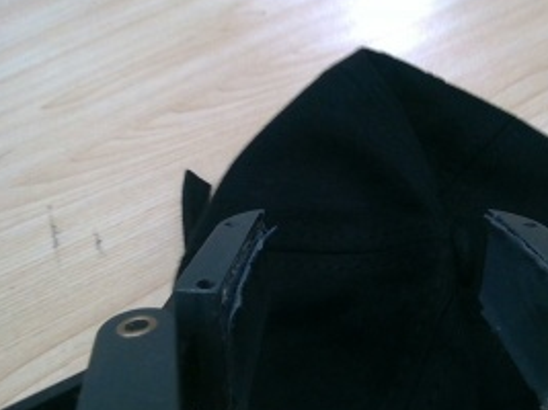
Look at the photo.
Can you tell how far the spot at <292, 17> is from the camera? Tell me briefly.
That's 11.9 in.
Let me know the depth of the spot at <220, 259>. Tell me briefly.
That's 3.3 in.
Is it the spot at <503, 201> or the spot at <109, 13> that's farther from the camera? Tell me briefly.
It's the spot at <109, 13>.
